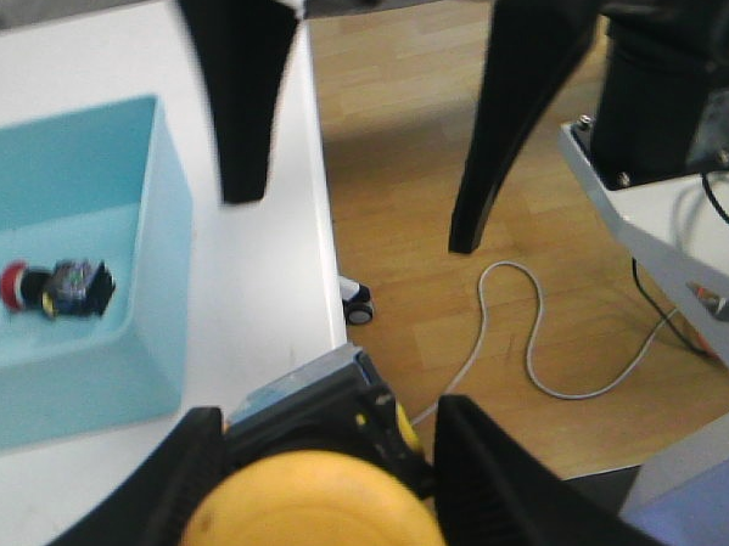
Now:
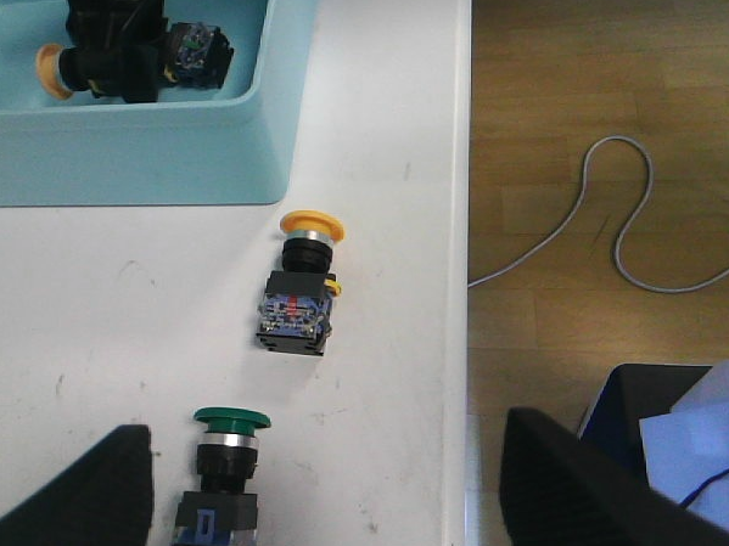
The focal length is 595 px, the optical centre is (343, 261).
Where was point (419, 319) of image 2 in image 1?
hidden
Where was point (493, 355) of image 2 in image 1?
hidden
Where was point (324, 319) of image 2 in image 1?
hidden
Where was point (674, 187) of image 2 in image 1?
[563, 298]
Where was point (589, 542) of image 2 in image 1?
on the gripper
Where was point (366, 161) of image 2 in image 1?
[254, 354]
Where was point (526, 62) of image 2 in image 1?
[408, 211]
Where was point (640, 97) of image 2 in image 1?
[512, 225]
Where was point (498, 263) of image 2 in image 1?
[424, 400]
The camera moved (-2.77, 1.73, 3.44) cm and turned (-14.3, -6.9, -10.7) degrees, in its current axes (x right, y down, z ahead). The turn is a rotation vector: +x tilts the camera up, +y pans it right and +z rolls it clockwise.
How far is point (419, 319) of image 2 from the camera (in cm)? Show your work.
Same point in image 1: hidden, so can't triangulate
Depth ≈ 33.4 cm
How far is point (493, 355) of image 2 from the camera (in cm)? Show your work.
Same point in image 1: hidden, so can't triangulate
Depth ≈ 126.4 cm
